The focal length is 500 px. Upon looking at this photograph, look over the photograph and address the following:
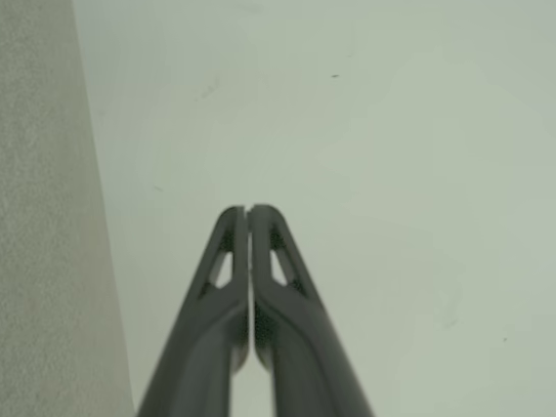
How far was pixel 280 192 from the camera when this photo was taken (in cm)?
72.6

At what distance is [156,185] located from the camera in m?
0.72

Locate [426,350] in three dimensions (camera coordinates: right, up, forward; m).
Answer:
(0.238, -0.229, 0.837)

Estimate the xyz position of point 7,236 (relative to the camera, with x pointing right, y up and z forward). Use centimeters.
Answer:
(-12.9, -1.3, 23.0)

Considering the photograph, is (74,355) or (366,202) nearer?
(74,355)

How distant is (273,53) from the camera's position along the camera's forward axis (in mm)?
623

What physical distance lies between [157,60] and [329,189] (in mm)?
299

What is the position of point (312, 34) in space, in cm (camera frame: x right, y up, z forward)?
(4.3, 21.6, 61.2)

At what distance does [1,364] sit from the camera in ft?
0.74

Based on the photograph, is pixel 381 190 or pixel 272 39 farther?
pixel 381 190

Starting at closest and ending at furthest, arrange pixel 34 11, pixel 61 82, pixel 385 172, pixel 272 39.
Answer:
pixel 34 11 → pixel 61 82 → pixel 272 39 → pixel 385 172

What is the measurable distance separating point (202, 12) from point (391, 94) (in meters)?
0.26

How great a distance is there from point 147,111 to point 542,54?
50.8 cm

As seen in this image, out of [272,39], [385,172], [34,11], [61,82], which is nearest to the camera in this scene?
[34,11]

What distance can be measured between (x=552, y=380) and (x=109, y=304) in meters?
0.72

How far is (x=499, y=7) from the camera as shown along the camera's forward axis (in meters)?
0.60

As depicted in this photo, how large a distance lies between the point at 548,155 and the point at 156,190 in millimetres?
550

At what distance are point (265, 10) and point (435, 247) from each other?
1.437ft

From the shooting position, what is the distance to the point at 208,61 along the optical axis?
624mm

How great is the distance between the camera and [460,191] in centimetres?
73.4

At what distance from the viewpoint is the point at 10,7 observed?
229 millimetres

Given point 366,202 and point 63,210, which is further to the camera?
point 366,202

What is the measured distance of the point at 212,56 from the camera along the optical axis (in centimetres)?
62.1
